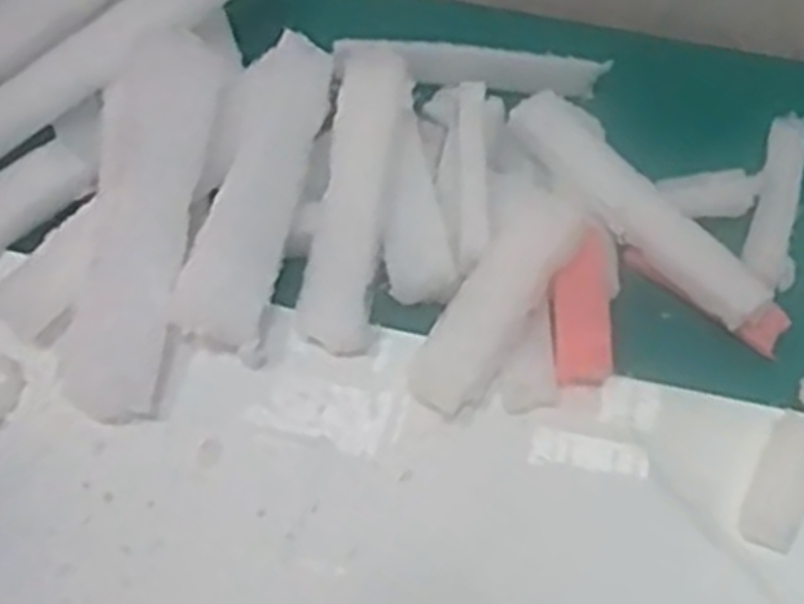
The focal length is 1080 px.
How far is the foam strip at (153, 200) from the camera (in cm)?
53.8
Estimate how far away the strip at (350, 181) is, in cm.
56.7
